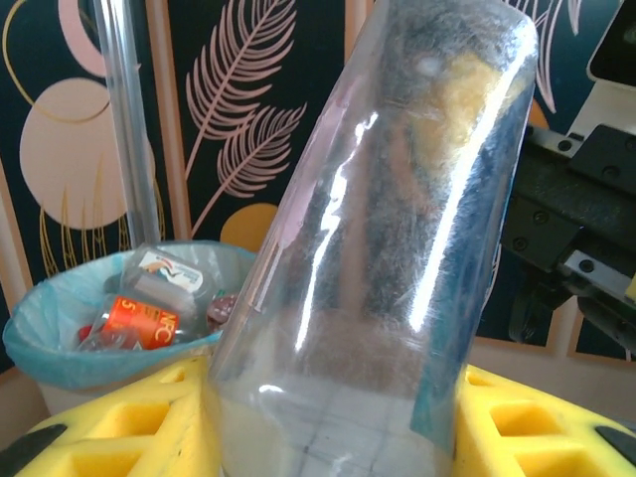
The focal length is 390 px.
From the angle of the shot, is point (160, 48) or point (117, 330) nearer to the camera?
point (117, 330)

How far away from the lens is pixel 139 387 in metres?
0.075

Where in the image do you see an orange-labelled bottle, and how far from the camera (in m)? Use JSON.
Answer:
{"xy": [140, 320], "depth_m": 0.445}

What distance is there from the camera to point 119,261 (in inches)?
20.32

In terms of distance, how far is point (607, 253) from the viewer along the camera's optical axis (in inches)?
6.77

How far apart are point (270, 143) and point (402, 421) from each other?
2.146 ft

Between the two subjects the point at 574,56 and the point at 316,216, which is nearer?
the point at 316,216

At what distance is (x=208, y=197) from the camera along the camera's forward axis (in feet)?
2.466

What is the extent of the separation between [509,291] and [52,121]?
0.769 m

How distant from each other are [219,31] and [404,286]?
694mm

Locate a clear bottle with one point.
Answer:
(397,249)

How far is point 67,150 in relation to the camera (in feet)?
2.076

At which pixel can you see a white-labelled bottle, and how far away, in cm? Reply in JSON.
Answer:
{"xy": [164, 271], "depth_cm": 48.3}

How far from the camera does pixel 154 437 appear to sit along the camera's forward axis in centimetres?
6.0

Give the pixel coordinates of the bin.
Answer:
(60, 348)

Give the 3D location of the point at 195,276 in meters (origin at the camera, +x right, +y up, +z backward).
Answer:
(-0.153, -0.045, -0.497)

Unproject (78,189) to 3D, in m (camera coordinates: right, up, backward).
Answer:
(-0.403, 0.087, -0.660)

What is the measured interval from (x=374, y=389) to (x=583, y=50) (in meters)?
0.598

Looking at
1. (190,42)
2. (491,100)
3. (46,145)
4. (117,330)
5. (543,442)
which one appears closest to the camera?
(543,442)

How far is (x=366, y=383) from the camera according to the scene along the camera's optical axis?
0.068m

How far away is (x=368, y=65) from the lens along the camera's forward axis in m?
0.088
